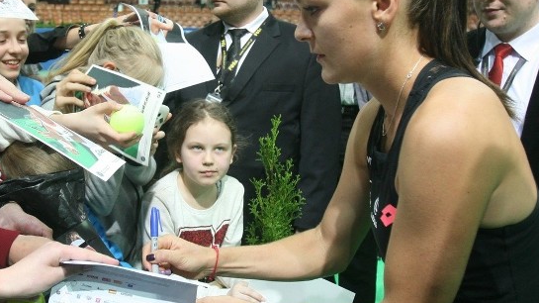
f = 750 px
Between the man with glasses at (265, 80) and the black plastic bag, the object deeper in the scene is the man with glasses.
